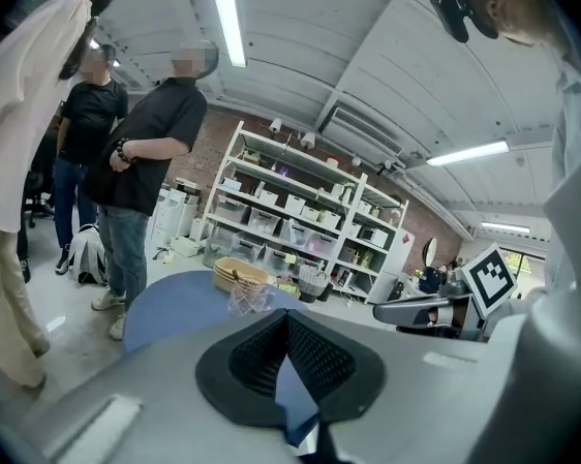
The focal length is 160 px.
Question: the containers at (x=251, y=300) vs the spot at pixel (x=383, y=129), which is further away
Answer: The spot at pixel (x=383, y=129) is the more distant one.

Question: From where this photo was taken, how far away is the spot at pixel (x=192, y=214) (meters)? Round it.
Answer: About 2.26 meters.

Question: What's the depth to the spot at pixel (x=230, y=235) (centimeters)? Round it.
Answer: I'd say 256 centimeters.

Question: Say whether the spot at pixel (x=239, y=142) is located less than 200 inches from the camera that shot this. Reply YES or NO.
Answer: YES

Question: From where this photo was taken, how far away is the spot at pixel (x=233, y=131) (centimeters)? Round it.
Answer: 240 centimeters from the camera.

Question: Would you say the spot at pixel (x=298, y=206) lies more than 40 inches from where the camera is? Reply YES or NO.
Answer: YES

